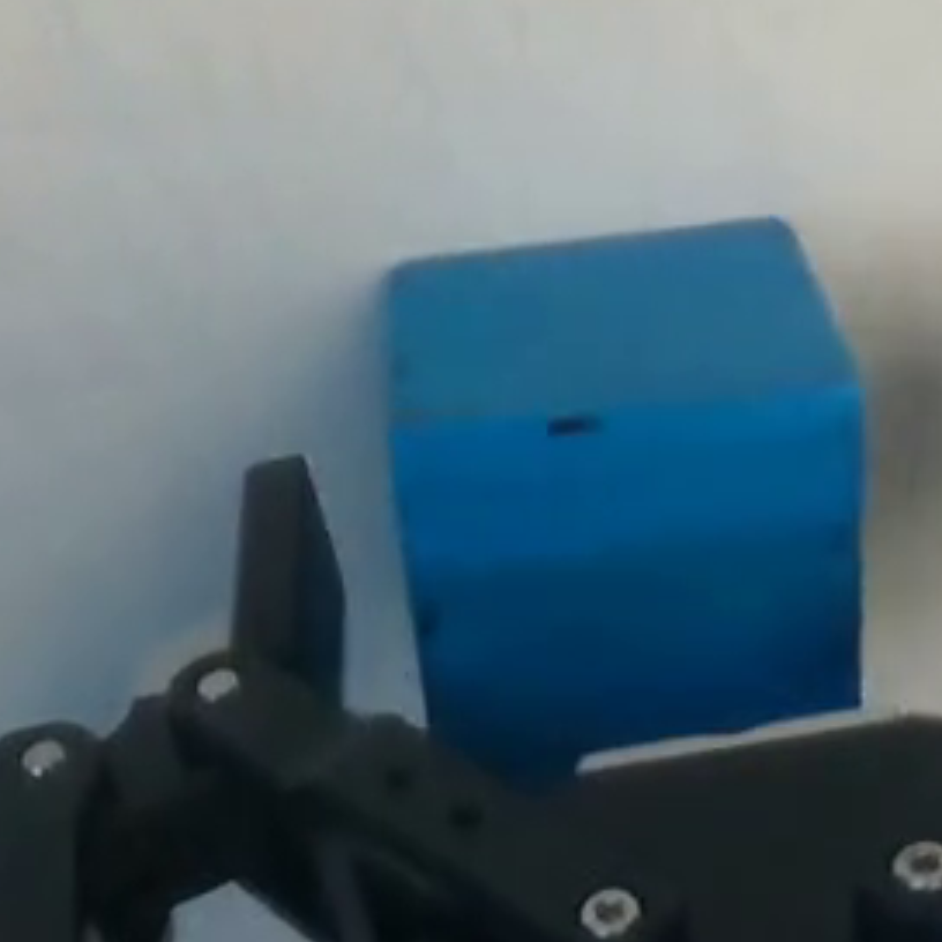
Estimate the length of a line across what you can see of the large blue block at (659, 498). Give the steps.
Real size ≈ 4.7 cm
Endpoints: (404, 529), (861, 475)
Apparent size = √((861 - 404)² + (529 - 475)²) = 460 px
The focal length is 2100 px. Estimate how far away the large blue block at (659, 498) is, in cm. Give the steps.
Depth = focal length × real size / apparent size = 2100 × 4.7 / 460 = 21.5 cm
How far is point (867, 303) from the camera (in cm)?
26.7
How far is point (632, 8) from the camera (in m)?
0.25
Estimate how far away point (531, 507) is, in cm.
21.9
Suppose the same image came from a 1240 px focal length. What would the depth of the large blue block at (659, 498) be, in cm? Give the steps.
Depth = focal length × real size / apparent size = 1240 × 4.7 / 460 = 12.7 cm
